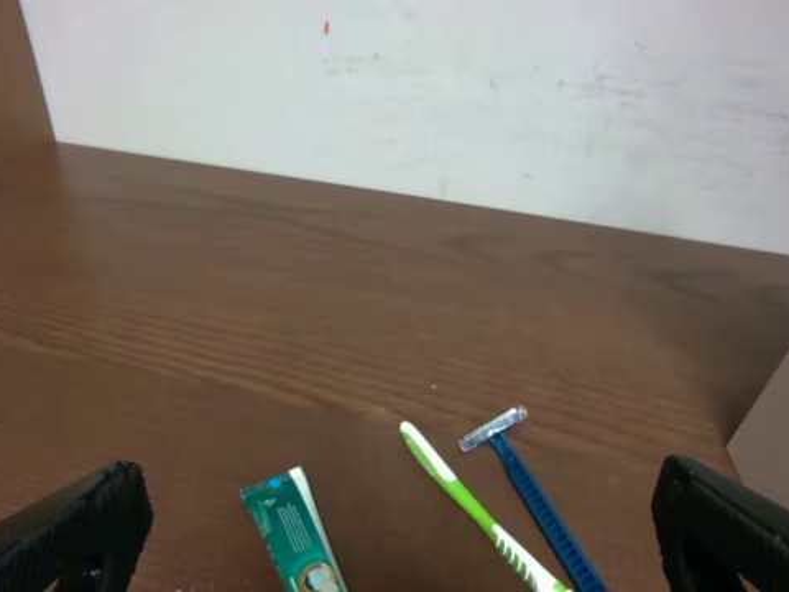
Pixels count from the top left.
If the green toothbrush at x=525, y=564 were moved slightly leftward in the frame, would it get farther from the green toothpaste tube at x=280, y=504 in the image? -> No
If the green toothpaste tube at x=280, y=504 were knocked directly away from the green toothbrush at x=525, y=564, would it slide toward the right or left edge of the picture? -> Left
